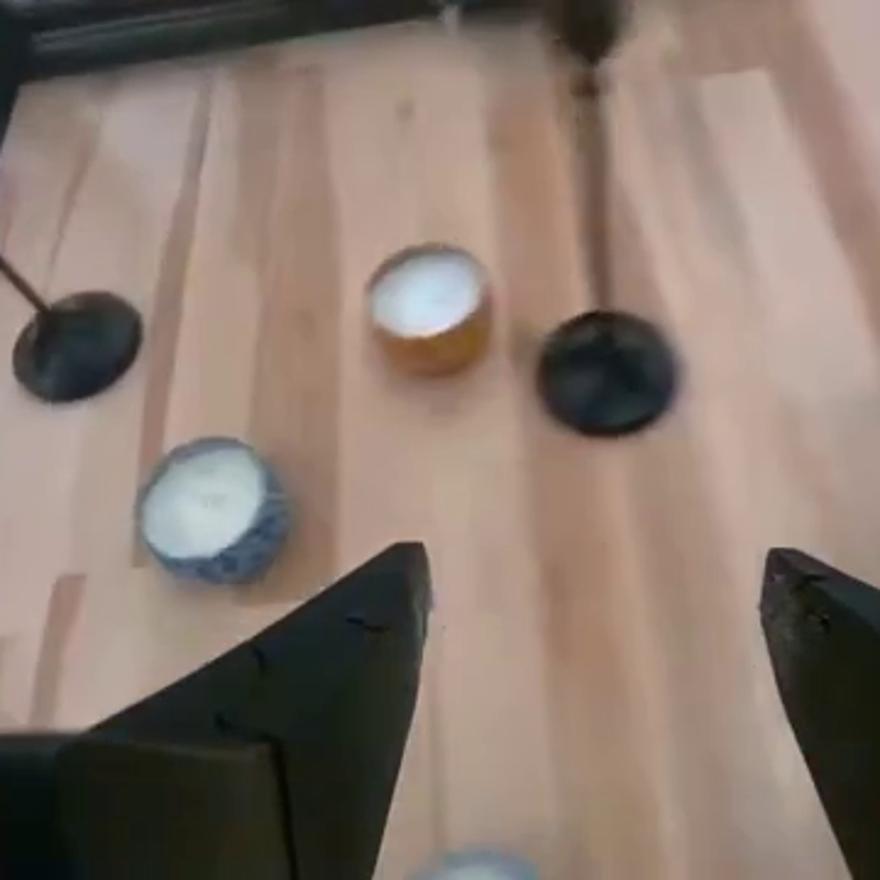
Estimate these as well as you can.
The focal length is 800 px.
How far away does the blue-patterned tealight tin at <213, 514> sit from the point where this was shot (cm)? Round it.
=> around 34 centimetres
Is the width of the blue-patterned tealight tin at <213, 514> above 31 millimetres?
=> yes
